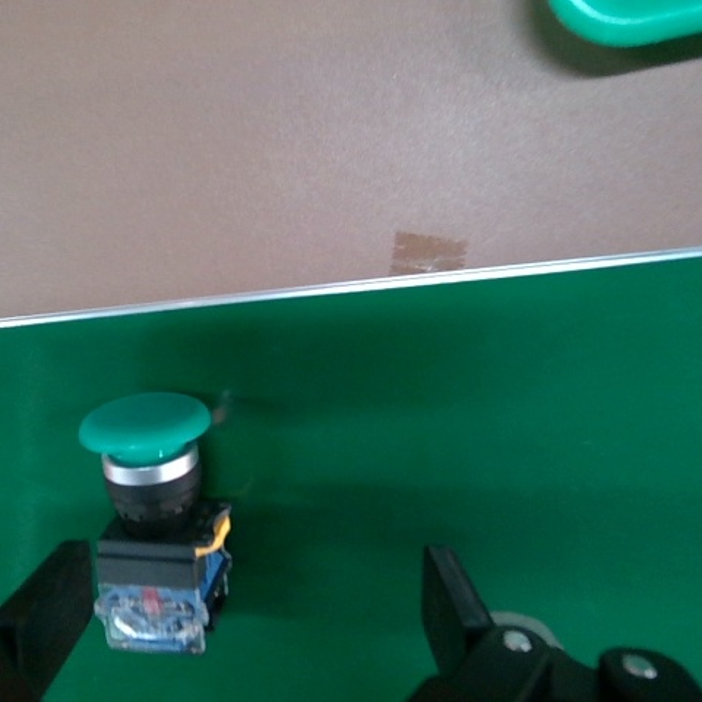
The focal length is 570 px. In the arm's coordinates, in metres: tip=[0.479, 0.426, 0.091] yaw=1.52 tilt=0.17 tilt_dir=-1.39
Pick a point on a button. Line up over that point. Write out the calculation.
Button: at (145, 429)
Where the gripper would land: (277, 524)
Error right in the picture ≈ -0.037 m
Error up in the picture ≈ 0.036 m
Picture right, in the arm's axes = (cos(yaw), sin(yaw)) = (cos(1.52), sin(1.52)) = (0.051, 0.999)
Picture up, in the arm's axes = (-sin(yaw), cos(yaw)) = (-0.999, 0.051)
Move = error right × picture right + error up × picture up = -0.037 × (0.051, 0.999) + 0.036 × (-0.999, 0.051) = (-0.038, -0.035) m
Goal = tip + move = (0.479, 0.426) + (-0.038, -0.035) = (0.441, 0.391) m
Length of the move = √((-0.038)² + (-0.035)²) = 0.052 m
Lined up already (within 0.02 m)? 0.052 ≥ 0.02, so no
